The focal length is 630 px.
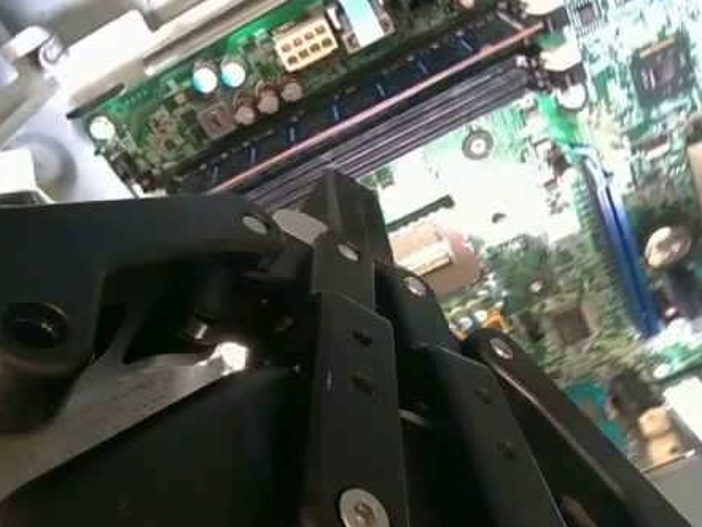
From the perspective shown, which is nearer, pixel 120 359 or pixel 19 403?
pixel 19 403

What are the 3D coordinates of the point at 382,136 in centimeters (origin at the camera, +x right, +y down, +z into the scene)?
(1.1, -4.6, 22.6)

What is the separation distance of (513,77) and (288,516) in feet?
0.625

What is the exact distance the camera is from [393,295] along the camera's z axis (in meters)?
0.119

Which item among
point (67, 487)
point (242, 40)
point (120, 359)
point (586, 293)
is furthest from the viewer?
point (586, 293)

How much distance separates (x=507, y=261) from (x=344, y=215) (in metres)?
0.148

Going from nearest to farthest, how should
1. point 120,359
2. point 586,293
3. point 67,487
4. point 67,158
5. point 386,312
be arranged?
point 67,487 → point 120,359 → point 386,312 → point 67,158 → point 586,293

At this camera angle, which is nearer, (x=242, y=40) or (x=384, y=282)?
(x=384, y=282)

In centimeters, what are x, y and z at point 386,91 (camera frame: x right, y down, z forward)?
(1.1, -5.5, 19.7)

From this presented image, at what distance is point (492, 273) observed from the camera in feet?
0.895

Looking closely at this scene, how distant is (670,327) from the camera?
289 mm

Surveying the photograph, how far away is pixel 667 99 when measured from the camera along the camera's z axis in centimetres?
23.9

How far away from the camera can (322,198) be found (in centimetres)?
14.5

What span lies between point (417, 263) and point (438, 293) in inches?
0.73

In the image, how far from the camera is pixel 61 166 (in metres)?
0.233

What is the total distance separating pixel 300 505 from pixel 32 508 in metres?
0.025

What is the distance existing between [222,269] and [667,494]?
25.6 centimetres

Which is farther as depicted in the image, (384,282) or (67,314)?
(384,282)

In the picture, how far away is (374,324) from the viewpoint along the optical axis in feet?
0.319

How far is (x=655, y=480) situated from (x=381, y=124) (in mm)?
201

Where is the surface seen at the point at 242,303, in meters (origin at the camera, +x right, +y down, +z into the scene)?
(-0.019, 0.007, 0.108)

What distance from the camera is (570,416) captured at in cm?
10.6

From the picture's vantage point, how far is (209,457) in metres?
0.071
